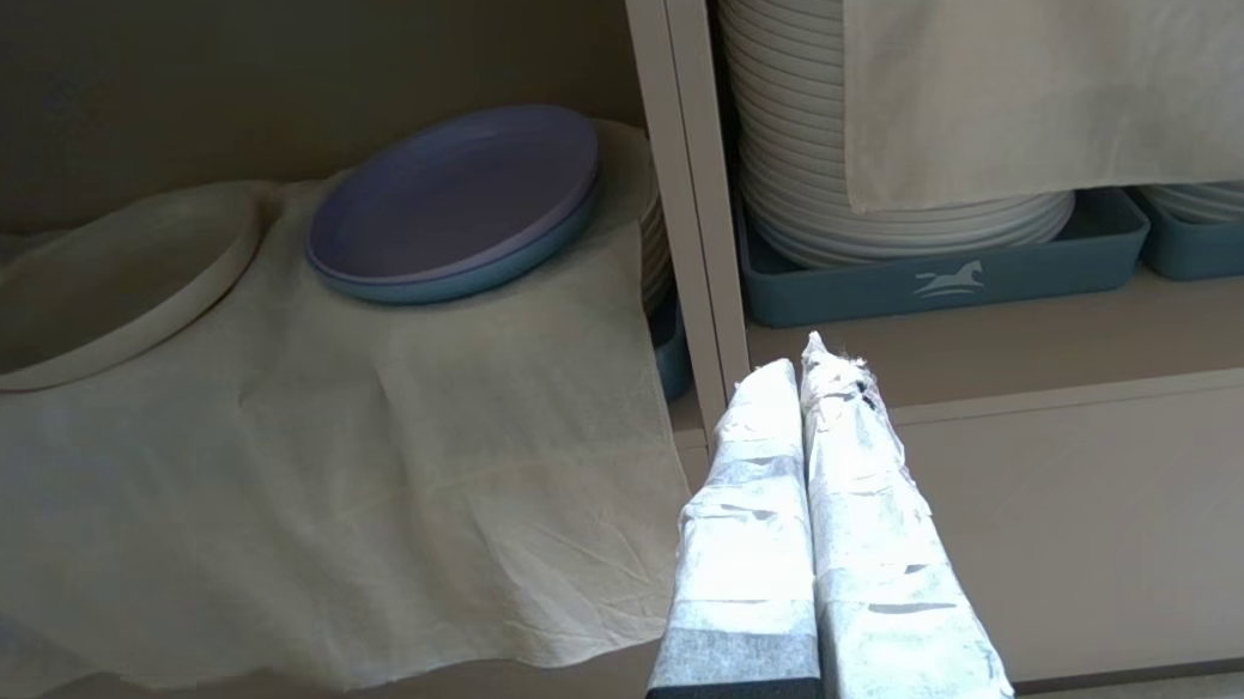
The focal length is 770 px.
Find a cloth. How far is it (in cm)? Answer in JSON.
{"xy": [352, 497], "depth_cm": 45.6}
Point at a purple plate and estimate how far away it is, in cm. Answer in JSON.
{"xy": [479, 182], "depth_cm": 52.1}
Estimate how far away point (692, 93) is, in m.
0.318
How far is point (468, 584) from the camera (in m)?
0.483
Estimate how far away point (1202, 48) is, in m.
0.389
